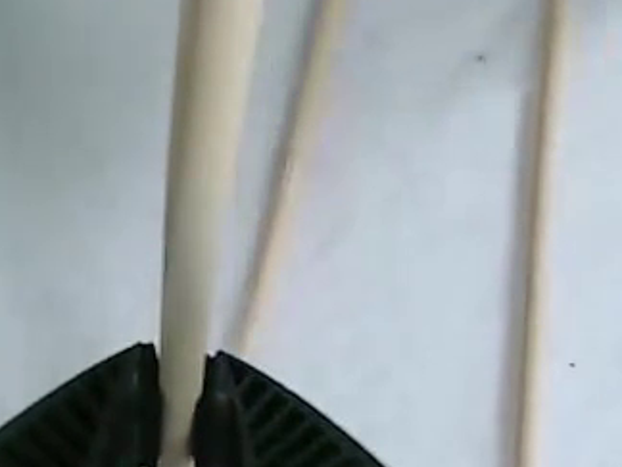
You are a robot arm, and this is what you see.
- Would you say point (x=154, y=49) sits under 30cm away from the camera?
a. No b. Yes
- b
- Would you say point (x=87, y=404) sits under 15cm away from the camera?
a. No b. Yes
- b
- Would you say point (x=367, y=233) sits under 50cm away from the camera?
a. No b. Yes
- b
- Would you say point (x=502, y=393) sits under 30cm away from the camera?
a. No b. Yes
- b
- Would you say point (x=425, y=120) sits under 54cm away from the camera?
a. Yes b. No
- a
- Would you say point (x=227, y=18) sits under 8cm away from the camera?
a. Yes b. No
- b
